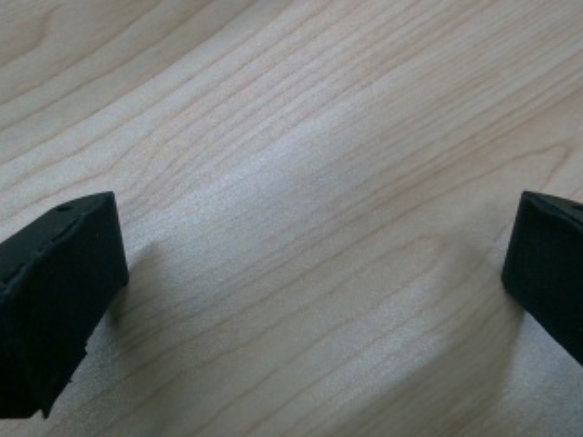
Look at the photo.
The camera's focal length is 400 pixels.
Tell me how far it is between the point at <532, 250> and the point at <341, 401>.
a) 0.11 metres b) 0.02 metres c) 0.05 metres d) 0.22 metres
c) 0.05 metres
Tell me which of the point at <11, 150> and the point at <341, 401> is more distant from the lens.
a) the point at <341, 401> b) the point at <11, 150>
b) the point at <11, 150>
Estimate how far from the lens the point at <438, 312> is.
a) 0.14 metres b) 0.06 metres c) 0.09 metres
c) 0.09 metres
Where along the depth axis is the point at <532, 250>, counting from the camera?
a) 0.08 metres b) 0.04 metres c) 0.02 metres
a) 0.08 metres
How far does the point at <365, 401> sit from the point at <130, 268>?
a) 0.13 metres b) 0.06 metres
b) 0.06 metres
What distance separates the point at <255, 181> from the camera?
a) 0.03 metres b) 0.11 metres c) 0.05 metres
b) 0.11 metres
